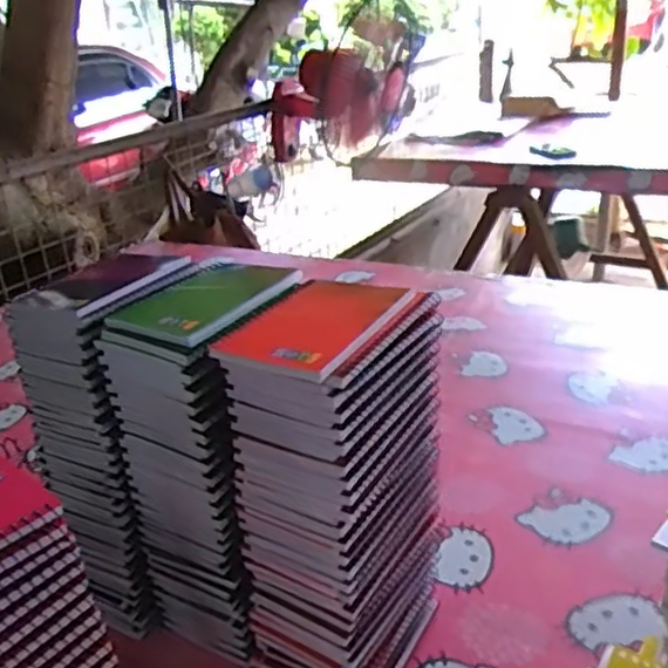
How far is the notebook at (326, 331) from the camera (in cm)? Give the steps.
Opposite edges: (211, 353), (416, 293)
True span ≈ 14.2 cm
Apparent span = √((416 - 211)² + (353 - 293)²) = 214 px
Focal length ≈ 730 px
Depth = focal length × true span / apparent span = 730 × 14.2 / 214 = 48.4 cm
